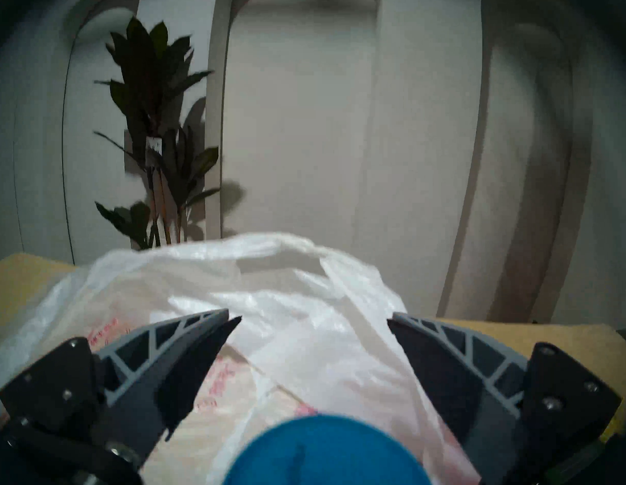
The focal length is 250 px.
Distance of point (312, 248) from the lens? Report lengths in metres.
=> 0.229 metres
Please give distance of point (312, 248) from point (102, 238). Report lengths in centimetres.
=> 198.6 centimetres
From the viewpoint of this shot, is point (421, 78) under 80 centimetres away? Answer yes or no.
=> no
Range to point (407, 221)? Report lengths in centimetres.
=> 122.0 centimetres
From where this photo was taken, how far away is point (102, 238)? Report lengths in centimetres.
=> 155.9 centimetres
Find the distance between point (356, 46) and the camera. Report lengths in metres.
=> 1.180 metres
